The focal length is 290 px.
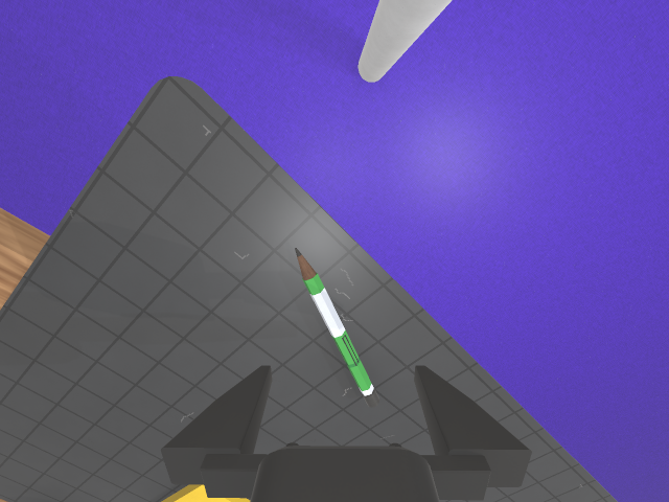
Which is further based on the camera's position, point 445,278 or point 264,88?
point 445,278

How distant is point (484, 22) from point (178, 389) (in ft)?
3.86

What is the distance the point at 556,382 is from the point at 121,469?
1829 mm

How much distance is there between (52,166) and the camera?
1050mm

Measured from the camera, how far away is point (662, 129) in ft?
3.23

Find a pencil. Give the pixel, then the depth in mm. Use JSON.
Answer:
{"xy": [337, 331], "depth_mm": 175}

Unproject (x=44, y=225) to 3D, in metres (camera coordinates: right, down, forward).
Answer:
(-1.145, -0.101, 1.139)

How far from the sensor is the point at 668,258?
1176 millimetres

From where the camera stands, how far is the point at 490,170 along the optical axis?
1044mm

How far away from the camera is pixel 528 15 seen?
0.86 meters

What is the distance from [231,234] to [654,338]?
1.98 metres

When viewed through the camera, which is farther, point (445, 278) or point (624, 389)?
point (624, 389)

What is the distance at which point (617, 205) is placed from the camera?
1.09 meters

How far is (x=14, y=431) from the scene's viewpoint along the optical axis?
8.95 inches

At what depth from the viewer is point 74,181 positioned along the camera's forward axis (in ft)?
3.51

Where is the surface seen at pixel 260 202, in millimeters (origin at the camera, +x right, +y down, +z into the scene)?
(-39, -26, 153)

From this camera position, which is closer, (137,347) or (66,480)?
(137,347)

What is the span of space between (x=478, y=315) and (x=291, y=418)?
50.32 inches
